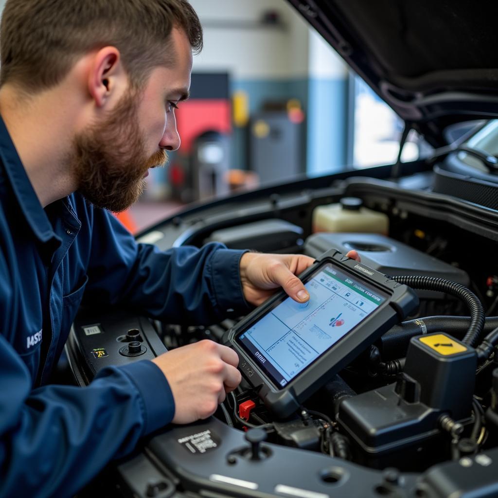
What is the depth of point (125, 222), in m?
2.639
